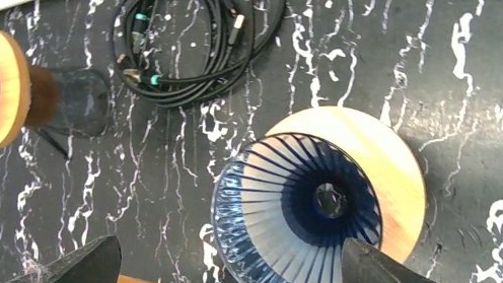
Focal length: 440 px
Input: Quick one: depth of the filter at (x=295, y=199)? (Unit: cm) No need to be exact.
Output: 29
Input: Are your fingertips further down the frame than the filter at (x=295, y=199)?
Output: yes
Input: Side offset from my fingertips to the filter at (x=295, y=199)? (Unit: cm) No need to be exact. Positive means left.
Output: -4
